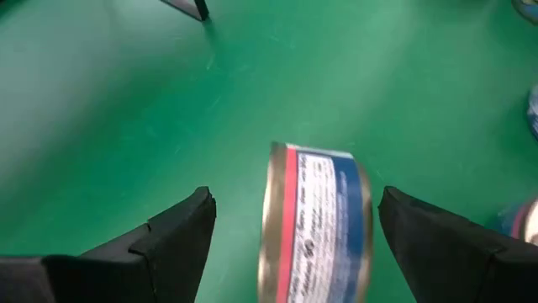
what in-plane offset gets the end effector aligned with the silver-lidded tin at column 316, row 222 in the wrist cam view Right 0.8 cm, down 0.7 cm
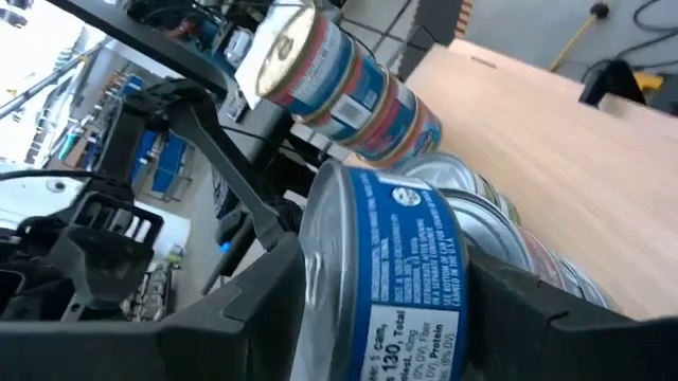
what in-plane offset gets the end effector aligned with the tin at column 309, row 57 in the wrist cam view Left 3.7 cm, up 6.0 cm
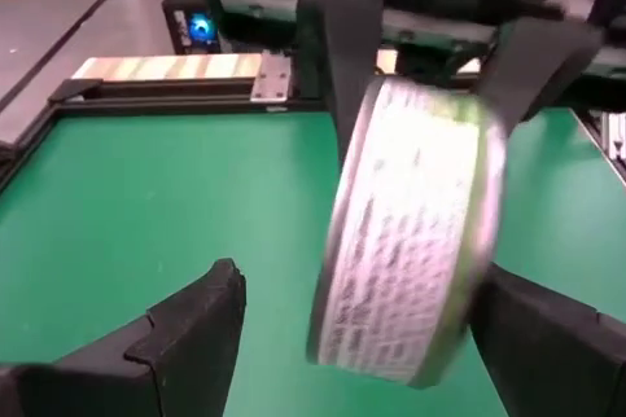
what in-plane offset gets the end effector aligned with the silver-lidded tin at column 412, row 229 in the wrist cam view Right 1.1 cm, up 2.1 cm
